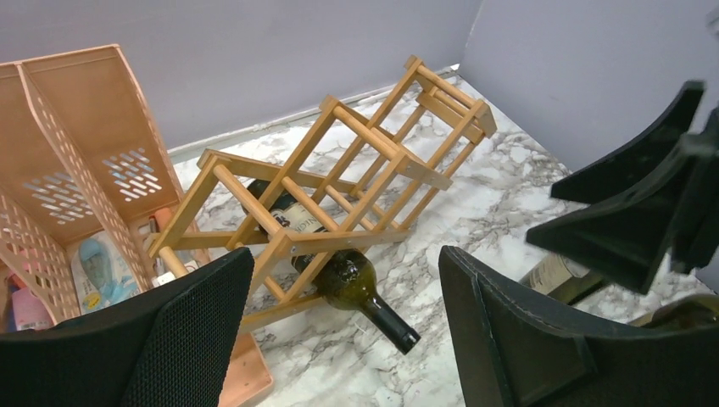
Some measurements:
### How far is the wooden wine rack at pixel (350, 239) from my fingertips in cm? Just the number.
25.0

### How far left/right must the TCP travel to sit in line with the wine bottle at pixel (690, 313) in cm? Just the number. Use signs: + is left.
-34.8

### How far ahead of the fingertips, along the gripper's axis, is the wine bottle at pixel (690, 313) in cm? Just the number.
7.5

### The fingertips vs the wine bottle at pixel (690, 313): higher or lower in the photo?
higher

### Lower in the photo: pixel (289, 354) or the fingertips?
pixel (289, 354)

